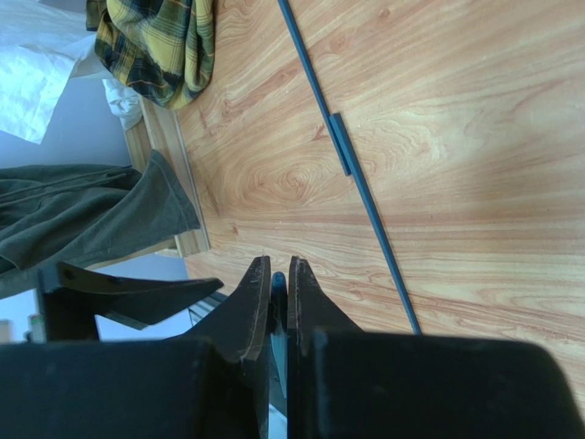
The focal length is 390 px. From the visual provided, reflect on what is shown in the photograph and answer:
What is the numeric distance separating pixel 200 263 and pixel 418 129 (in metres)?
0.589

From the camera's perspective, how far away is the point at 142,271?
0.884 m

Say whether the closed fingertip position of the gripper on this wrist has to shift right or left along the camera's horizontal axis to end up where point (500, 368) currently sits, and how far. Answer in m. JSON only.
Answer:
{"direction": "right", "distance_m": 0.023}

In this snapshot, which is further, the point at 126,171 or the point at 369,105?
the point at 126,171

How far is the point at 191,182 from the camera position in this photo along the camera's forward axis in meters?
0.673

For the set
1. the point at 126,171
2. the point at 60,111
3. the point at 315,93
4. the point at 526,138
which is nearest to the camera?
the point at 526,138

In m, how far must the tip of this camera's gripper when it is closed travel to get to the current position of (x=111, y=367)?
0.118

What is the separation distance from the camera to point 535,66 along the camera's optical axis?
0.189m

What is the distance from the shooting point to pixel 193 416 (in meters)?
0.032

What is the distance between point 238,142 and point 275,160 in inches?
3.47

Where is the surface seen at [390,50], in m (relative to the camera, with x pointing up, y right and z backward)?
(0.110, 0.064, -0.257)

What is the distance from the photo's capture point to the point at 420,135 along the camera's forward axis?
0.255 metres

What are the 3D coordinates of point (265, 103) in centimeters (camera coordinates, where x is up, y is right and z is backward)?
(12.0, -2.8, -40.7)

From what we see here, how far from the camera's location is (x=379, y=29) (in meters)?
0.261

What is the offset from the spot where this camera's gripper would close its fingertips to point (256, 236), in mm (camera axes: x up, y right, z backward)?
(-6, -41, -360)

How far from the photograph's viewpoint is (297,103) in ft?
1.181

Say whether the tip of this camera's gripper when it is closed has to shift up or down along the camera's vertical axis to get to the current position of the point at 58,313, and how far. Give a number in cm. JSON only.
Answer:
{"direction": "down", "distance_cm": 4.0}

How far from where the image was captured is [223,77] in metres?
0.478

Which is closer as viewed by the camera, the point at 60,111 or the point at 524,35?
the point at 524,35

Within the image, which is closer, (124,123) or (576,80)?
(576,80)

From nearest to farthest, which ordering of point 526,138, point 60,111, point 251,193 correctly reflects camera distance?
point 526,138, point 251,193, point 60,111

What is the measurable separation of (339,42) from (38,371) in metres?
0.307

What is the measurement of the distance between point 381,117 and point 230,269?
1.342ft

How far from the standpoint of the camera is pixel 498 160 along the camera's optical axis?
215 mm

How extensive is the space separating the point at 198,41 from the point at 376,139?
1.029ft

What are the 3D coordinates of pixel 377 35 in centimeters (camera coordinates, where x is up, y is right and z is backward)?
(12.3, 5.7, -26.3)

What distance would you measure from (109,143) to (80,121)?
7.2 centimetres
